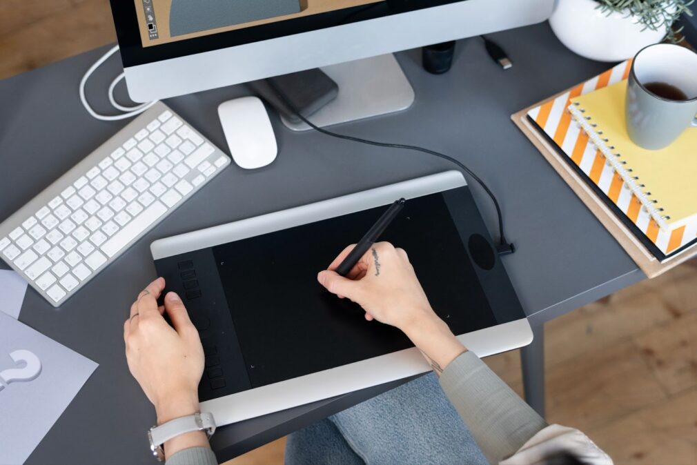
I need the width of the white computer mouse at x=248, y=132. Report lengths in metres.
0.060 m
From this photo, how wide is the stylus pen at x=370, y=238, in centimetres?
1.4 cm
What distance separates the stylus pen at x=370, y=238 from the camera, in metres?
1.175 m
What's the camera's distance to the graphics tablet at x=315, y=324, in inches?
46.5 in
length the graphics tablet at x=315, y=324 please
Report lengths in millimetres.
370 mm
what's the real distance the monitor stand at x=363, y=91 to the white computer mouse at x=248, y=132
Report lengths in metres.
0.171 m
